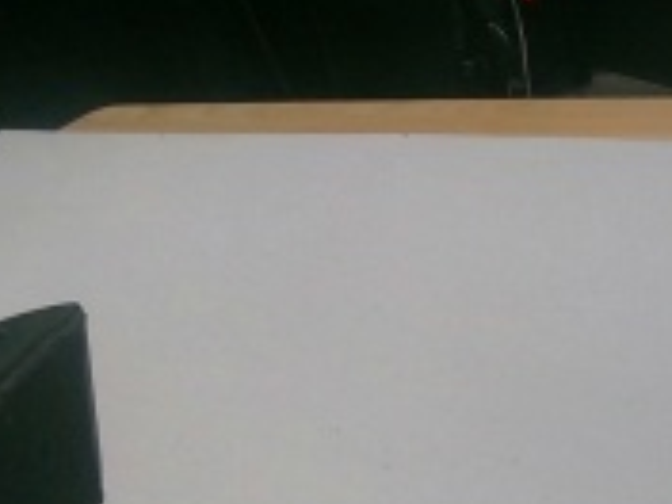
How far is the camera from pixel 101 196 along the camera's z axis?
500 millimetres

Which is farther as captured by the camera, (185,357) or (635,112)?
(635,112)

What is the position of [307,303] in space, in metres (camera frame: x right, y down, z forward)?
(-0.011, 0.021, 0.333)

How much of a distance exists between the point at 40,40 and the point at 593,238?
103.0 centimetres

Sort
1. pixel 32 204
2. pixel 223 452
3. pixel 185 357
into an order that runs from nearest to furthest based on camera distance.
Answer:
pixel 223 452, pixel 185 357, pixel 32 204

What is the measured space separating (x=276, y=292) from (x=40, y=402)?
0.266 m

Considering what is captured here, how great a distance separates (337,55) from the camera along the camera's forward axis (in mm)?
1697

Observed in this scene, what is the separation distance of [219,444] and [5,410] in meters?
0.198

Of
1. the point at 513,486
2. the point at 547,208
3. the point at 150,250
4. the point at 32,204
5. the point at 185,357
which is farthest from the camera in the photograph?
the point at 32,204

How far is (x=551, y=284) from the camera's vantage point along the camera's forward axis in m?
0.301

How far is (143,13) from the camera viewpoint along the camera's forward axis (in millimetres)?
1441

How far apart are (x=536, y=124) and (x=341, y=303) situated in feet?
0.669

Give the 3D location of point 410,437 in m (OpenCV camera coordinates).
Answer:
(0.023, 0.056, 0.249)

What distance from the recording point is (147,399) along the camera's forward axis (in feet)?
0.989

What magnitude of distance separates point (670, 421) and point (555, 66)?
2.004 meters

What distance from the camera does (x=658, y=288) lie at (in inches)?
11.16

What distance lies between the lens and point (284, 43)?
1.694 m

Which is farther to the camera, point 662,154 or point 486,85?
point 486,85

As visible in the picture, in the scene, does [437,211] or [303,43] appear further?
[303,43]

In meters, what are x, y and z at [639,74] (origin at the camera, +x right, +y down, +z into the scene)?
(0.720, -0.420, 1.960)

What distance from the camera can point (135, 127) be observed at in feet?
2.113

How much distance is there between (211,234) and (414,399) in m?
0.180

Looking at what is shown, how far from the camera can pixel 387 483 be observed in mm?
234
